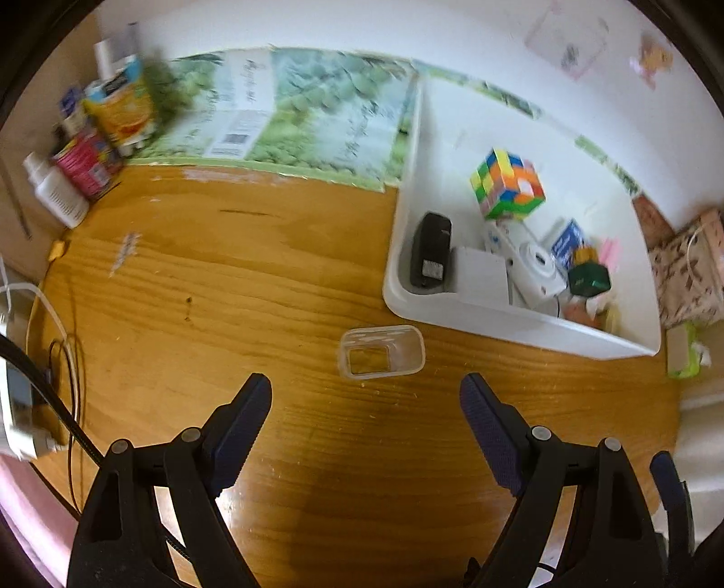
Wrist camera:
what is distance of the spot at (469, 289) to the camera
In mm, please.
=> approx. 209 mm
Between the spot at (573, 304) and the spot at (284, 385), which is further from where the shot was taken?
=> the spot at (573, 304)
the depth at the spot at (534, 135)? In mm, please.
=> approx. 234 mm
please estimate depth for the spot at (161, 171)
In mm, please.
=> approx. 237 mm
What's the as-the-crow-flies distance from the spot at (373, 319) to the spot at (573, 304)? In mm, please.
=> approx. 213 mm
